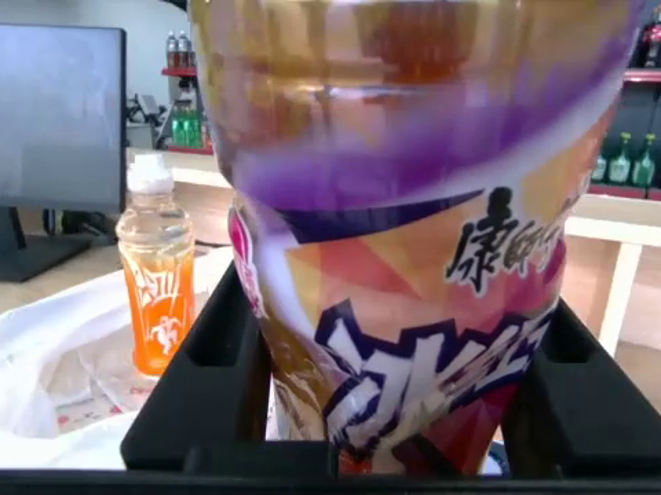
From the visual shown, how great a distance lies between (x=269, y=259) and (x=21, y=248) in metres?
0.91

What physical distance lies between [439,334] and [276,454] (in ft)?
0.10

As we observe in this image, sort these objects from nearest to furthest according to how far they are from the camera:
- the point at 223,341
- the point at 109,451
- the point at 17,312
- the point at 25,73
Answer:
1. the point at 223,341
2. the point at 109,451
3. the point at 17,312
4. the point at 25,73

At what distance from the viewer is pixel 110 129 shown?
0.70 metres

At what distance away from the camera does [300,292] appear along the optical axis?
0.07 m

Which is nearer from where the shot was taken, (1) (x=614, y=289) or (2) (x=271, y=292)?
(2) (x=271, y=292)

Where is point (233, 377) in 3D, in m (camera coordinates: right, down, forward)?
(-0.017, 0.023, 0.080)

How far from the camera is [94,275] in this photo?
2.431ft

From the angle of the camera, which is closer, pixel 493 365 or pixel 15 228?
pixel 493 365

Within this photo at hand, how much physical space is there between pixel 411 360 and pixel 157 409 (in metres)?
0.04

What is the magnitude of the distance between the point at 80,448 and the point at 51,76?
61.4 centimetres

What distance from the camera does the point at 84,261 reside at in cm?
79.7

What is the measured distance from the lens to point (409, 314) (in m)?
0.07

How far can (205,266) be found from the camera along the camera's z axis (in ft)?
1.55

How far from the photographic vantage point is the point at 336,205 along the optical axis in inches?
2.42

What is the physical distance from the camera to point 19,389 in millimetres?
423

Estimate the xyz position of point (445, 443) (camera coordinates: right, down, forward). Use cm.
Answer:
(2.2, 3.7, 8.4)

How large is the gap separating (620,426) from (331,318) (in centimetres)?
4.8

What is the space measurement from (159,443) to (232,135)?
4.7 centimetres

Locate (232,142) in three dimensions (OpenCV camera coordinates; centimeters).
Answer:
(-1.4, -1.5, 6.6)

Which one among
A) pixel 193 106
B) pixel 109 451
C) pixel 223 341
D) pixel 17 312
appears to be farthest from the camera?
pixel 193 106

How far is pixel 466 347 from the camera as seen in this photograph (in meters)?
0.07

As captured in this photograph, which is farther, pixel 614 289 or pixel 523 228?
pixel 614 289
